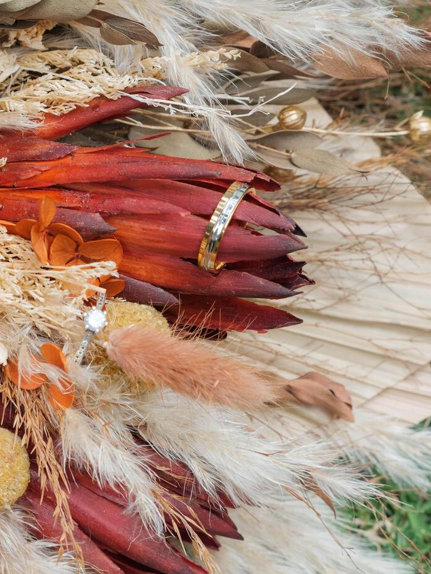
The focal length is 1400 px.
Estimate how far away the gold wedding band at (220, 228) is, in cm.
31.9
